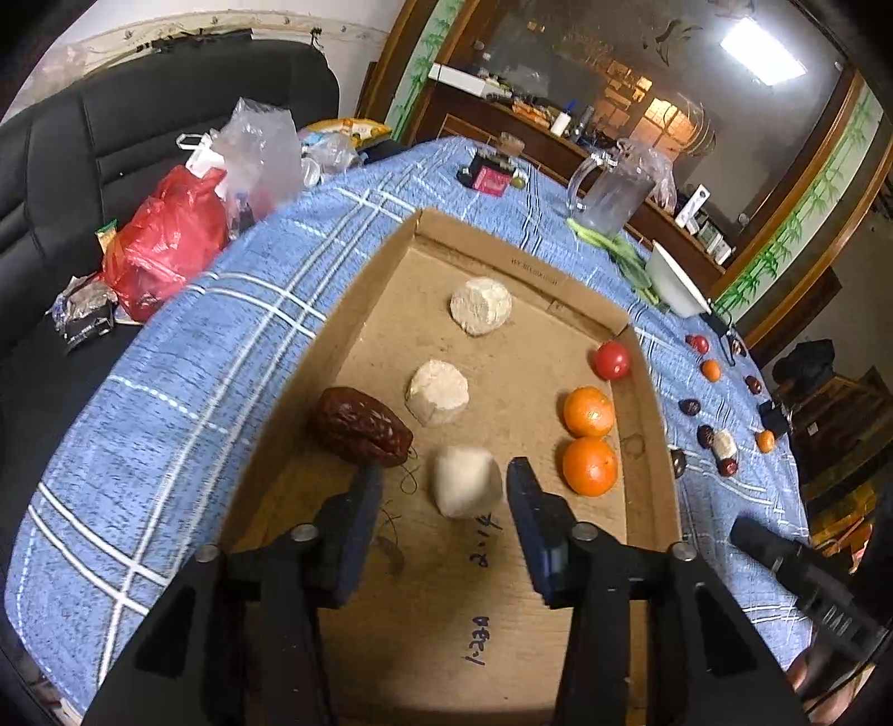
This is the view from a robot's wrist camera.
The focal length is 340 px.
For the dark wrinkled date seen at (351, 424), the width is 3 centimeters.
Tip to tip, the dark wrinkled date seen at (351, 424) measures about 4 centimeters.
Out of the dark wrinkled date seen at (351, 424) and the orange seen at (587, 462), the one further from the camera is the orange.
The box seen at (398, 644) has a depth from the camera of 10 centimeters.
